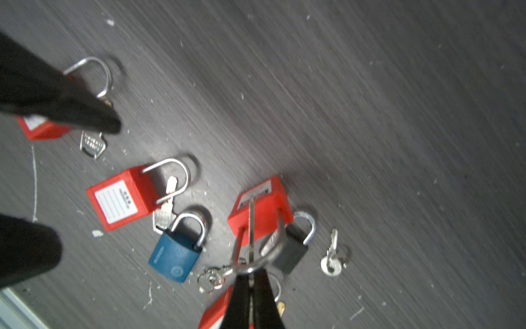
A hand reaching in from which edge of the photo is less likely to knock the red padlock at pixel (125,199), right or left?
right
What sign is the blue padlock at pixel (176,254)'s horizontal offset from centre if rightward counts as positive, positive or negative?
negative
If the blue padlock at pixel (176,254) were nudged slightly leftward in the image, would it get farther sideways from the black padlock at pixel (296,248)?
yes
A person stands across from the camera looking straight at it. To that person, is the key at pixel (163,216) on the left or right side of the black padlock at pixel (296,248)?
right
